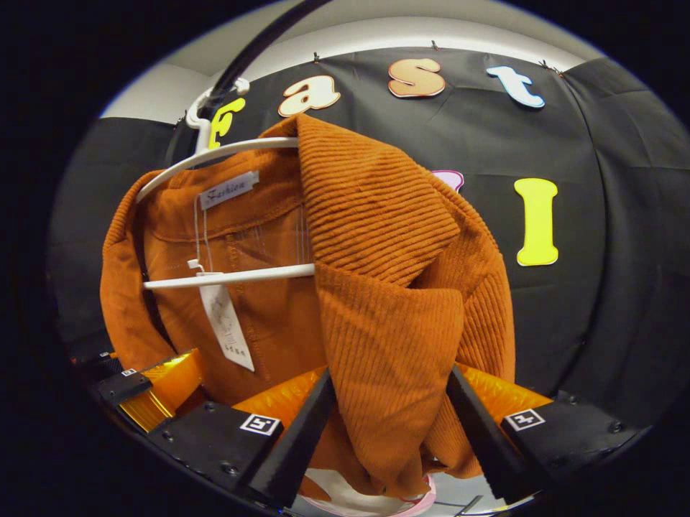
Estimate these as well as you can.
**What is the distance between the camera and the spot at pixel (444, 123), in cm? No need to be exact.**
53 centimetres

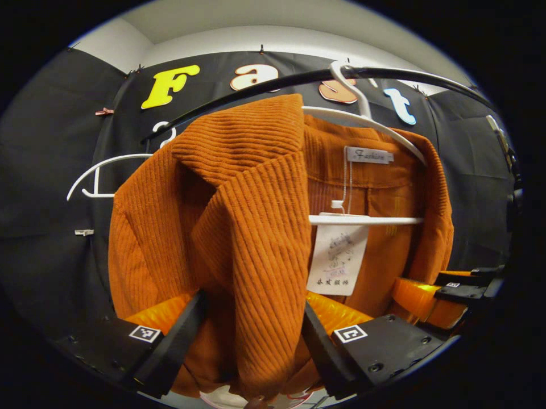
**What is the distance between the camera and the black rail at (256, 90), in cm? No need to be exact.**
19 centimetres

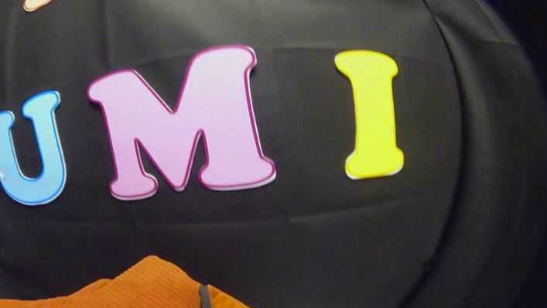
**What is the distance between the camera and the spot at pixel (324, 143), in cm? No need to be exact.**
48 centimetres

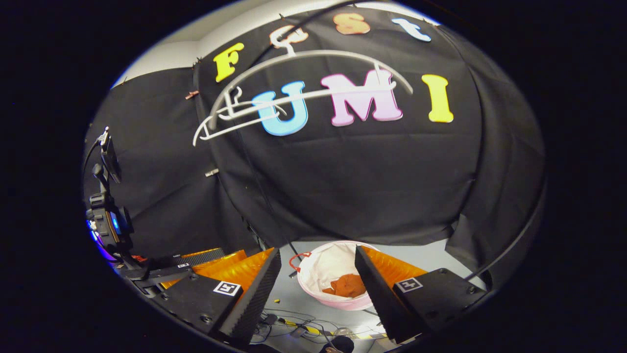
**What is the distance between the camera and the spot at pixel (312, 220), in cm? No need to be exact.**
114 centimetres

